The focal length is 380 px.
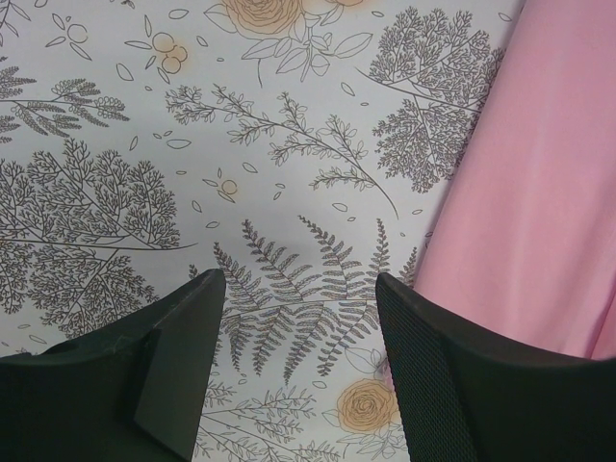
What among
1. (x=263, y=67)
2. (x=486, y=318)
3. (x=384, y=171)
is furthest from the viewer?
(x=486, y=318)

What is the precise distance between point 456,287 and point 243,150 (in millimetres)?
143

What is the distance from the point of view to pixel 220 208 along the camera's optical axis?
0.193 meters

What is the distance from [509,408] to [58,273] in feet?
0.675

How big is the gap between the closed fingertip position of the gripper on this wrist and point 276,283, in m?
0.060

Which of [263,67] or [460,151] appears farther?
[460,151]

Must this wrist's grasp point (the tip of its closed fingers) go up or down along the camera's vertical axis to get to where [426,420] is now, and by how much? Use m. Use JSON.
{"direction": "down", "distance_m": 0.026}

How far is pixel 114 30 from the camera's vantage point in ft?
0.548

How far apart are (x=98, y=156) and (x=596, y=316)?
0.999 feet

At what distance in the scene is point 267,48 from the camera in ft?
0.581

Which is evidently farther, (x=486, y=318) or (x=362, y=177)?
(x=486, y=318)

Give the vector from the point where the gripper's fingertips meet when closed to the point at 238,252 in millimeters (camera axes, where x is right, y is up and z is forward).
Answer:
(-32, 8, 51)

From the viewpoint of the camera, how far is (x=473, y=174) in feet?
0.658

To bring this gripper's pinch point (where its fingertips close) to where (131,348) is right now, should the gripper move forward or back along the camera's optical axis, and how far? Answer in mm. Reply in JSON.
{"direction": "back", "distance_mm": 76}

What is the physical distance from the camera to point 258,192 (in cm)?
19.3

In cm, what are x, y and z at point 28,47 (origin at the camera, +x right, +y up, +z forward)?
(-12.0, 8.2, 16.5)

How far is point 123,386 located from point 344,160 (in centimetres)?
15.3

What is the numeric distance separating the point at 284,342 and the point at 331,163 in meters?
0.104

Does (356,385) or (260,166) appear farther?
(356,385)

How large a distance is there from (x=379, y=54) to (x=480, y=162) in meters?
0.077

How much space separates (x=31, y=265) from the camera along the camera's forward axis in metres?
0.188

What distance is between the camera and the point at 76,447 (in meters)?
0.060

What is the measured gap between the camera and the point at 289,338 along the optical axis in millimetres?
217

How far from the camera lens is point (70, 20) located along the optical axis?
0.164m

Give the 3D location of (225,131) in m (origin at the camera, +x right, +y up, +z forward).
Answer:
(-0.036, 0.050, 0.184)

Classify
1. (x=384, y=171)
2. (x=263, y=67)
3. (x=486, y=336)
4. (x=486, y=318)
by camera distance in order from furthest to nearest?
(x=486, y=318), (x=384, y=171), (x=263, y=67), (x=486, y=336)

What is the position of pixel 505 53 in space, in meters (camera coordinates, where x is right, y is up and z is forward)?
(0.105, 0.093, 0.192)
